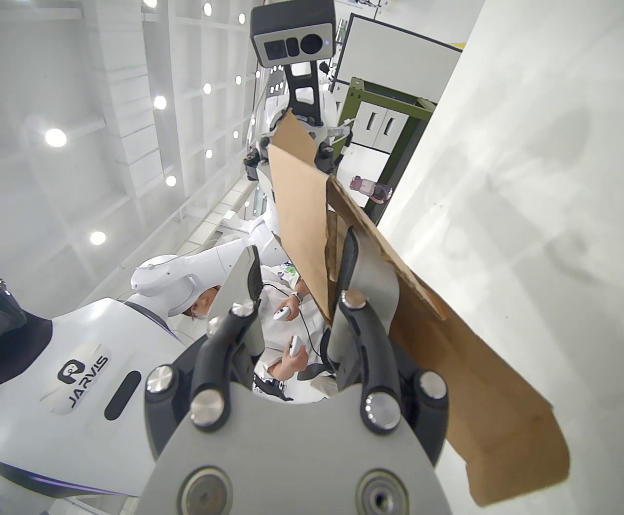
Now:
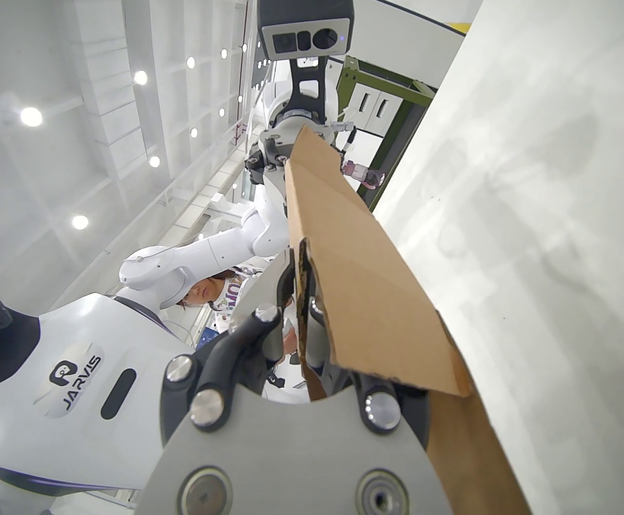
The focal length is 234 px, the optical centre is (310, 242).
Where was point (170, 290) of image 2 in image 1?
[178, 298]
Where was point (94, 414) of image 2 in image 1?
[98, 414]
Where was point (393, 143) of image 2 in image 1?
[400, 159]
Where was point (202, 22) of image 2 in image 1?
[218, 51]
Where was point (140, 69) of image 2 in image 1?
[159, 94]
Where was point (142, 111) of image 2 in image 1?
[160, 134]
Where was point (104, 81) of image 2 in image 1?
[125, 105]
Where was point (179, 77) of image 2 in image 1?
[196, 102]
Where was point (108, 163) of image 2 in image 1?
[127, 182]
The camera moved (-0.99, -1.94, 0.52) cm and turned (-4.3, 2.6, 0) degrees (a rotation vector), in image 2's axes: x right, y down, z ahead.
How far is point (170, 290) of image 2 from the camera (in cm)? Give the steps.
Match in image 1: (178, 298)
Lens distortion: small
With the camera's turn undone = (178, 298) rotated by (4.3, -2.6, 0) degrees = (166, 281)
Parallax in y = 281 - 290 = -9 px, too small to triangulate
Depth: about 49.8 cm
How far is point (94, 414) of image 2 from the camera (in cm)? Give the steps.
Match in image 1: (98, 414)
Lens distortion: too large to triangulate
Depth: about 27.4 cm
